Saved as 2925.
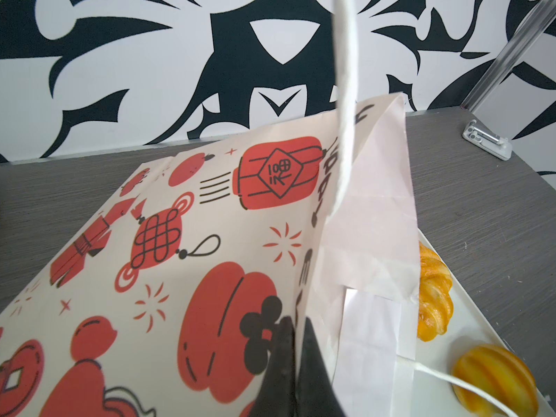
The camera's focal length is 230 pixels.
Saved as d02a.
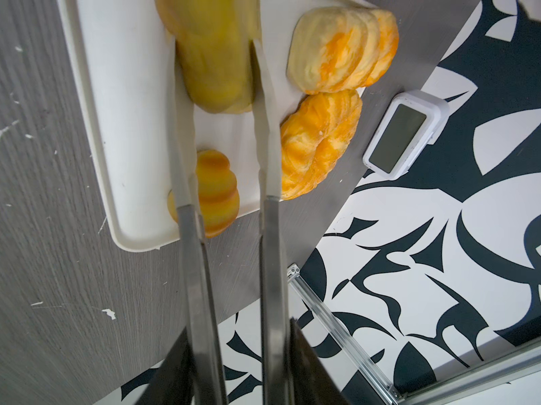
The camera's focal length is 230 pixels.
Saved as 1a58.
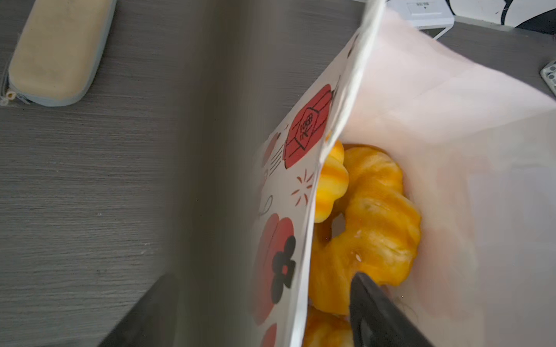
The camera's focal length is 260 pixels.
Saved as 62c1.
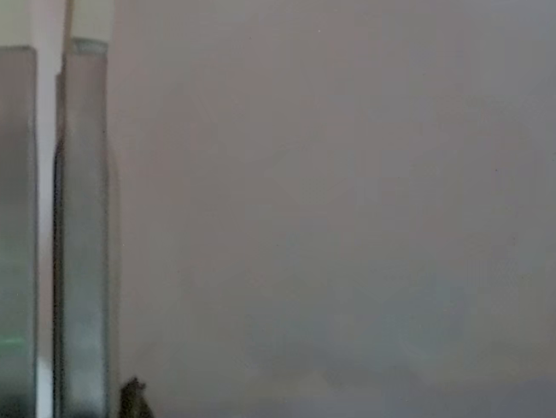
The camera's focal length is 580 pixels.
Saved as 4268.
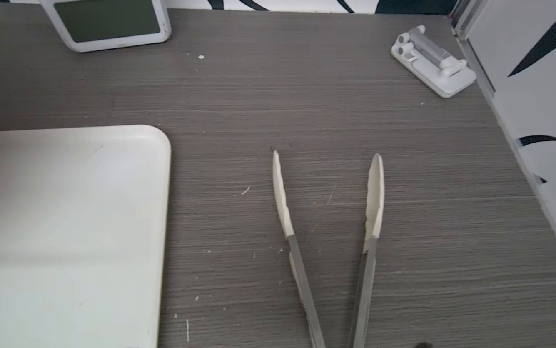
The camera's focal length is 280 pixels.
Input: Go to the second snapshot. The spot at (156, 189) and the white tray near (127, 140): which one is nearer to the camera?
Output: The white tray near (127, 140).
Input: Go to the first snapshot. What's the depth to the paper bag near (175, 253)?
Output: 16.3 cm.
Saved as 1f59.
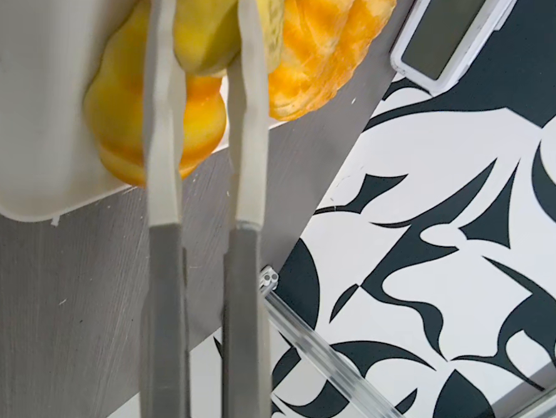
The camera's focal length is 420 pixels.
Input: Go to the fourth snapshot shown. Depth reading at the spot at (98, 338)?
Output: 8.3 cm.
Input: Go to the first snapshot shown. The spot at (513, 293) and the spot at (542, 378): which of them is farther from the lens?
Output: The spot at (513, 293).
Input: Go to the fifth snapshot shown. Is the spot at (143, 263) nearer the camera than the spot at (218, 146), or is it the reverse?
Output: The spot at (143, 263).
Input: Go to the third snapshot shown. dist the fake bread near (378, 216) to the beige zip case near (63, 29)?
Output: 37.6 cm.
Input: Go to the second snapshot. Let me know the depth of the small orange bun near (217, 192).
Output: 19.4 cm.
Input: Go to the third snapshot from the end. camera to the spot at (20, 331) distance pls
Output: 7.7 cm.
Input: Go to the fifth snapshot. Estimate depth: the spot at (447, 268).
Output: 26.8 cm.
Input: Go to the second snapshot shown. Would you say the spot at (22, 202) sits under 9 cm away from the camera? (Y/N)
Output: N.
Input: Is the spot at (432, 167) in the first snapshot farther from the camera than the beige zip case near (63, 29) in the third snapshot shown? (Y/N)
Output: Y.
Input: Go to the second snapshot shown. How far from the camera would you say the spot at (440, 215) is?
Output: 53.6 cm.
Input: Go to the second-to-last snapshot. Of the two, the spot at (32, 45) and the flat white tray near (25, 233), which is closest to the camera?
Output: The flat white tray near (25, 233).
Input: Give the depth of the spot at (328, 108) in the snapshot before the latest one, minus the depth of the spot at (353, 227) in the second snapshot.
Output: -29.6 cm.
